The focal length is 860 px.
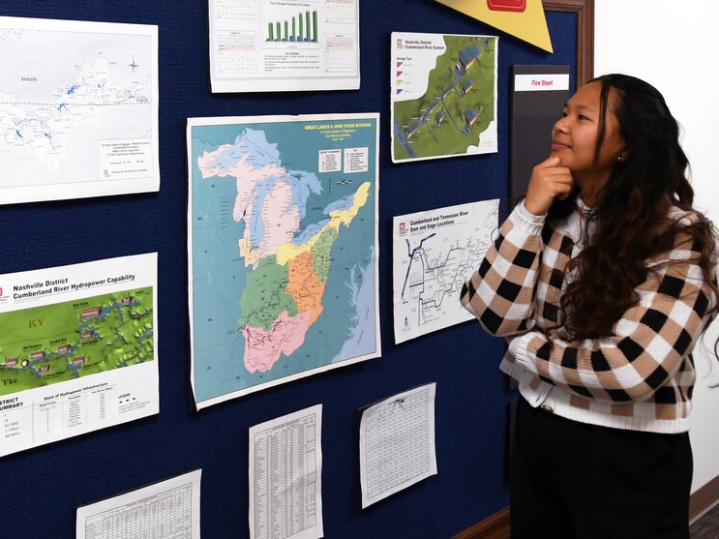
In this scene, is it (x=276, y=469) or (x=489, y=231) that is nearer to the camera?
(x=276, y=469)

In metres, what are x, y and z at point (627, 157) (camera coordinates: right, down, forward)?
(0.51, -0.21, 1.63)

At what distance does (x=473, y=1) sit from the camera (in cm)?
231

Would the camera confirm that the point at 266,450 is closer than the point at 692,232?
No

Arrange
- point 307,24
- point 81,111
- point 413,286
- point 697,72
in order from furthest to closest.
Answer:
1. point 697,72
2. point 413,286
3. point 307,24
4. point 81,111

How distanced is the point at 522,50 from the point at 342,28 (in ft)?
2.37

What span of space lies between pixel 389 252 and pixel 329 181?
0.97 ft

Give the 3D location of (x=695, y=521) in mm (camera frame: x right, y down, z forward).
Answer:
(1250, 937, 3206)

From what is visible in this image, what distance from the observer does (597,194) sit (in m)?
1.68

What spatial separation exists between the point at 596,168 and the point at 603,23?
126 centimetres

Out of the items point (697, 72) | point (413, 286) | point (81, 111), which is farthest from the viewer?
point (697, 72)

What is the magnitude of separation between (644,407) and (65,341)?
109cm

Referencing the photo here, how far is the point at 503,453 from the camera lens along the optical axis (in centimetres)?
271

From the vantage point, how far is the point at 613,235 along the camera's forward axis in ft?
5.24

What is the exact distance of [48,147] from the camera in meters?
1.53

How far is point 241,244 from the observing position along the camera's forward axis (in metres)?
1.87

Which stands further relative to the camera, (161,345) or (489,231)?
(489,231)

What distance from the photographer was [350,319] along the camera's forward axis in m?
2.14

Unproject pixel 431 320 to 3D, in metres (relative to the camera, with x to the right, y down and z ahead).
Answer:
(0.20, 0.14, 2.38)

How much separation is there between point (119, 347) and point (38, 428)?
0.69 ft

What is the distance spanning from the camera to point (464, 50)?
2.32m

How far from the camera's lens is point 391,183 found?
2.21m

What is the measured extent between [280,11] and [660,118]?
32.3 inches
